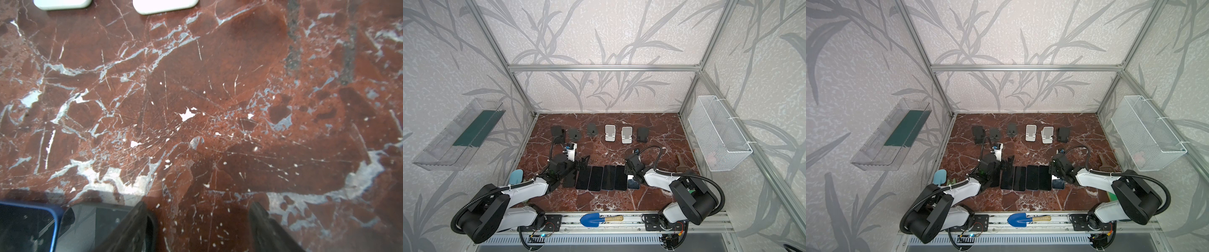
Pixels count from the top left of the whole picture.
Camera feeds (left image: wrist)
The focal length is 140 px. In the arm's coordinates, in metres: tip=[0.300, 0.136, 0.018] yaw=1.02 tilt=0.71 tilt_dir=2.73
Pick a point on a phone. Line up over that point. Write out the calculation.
Phone: pixel (98, 220)
Spot straight below the gripper: (199, 203)
Offset right in the image ≈ -0.074 m
Offset up in the image ≈ -0.011 m
Image right, in the arm's axes = (cos(yaw), sin(yaw)) = (cos(1.02), sin(1.02)) = (0.523, 0.852)
Image up, in the arm's axes = (-sin(yaw), cos(yaw)) = (-0.852, 0.523)
Move = offset right × image right + offset up × image up = -0.074 × (0.523, 0.852) + (-0.011) × (-0.852, 0.523) = (-0.029, -0.069) m
Goal = tip + move = (0.300, 0.136) + (-0.029, -0.069) = (0.271, 0.067) m
Length of the move = √((-0.029)² + (-0.069)²) = 0.075 m
Lined up already (within 0.02 m)? 0.075 ≥ 0.02, so no
